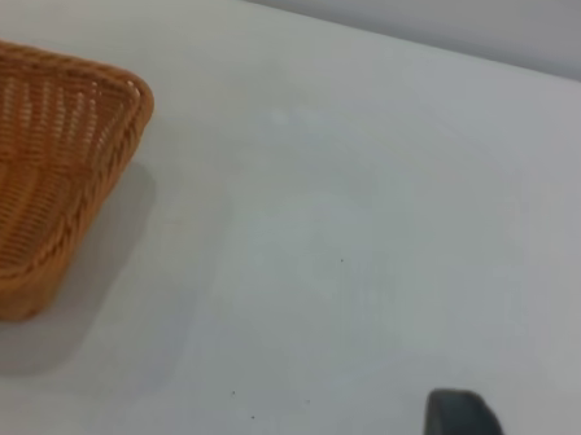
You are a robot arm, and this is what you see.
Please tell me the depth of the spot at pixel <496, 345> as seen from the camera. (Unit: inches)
The spot at pixel <496, 345> has a depth from the camera of 21.6 in.
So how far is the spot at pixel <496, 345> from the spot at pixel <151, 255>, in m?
The distance from the spot at pixel <496, 345> to the spot at pixel <151, 255> is 0.246 m.
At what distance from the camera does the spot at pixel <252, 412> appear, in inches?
The spot at pixel <252, 412> appears at a camera distance of 19.1 in.
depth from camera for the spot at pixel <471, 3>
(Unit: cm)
The estimated depth of the spot at pixel <471, 3> from the camera is 75.1 cm.
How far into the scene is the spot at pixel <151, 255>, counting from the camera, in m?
The estimated depth of the spot at pixel <151, 255> from the camera is 0.555 m.
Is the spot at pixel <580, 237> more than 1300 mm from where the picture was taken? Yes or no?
No.
